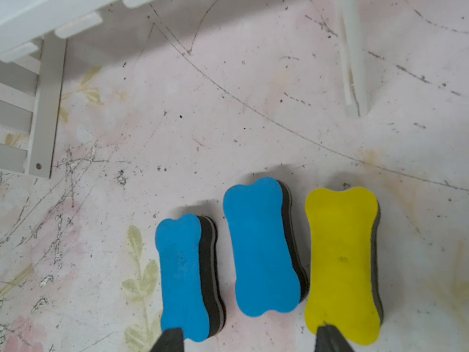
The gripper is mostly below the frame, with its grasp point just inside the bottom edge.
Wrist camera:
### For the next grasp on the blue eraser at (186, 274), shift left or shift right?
With the gripper as reference, the blue eraser at (186, 274) sits to the left.

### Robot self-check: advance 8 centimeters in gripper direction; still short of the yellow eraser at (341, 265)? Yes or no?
No.

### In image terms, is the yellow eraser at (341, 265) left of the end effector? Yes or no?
No.

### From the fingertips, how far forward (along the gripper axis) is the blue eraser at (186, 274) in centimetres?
Along where the gripper points, the separation between its tips and the blue eraser at (186, 274) is 8.2 centimeters.

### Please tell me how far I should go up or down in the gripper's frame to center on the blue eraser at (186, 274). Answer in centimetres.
The up/down offset of the blue eraser at (186, 274) from the tool axis, in the gripper's frame, is 5.4 centimeters down.

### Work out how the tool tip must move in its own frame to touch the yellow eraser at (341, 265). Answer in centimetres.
In the gripper's own frame, the offset from the fingertips to the yellow eraser at (341, 265) is 4.7 centimeters right, 2.3 centimeters down and 5.7 centimeters forward.

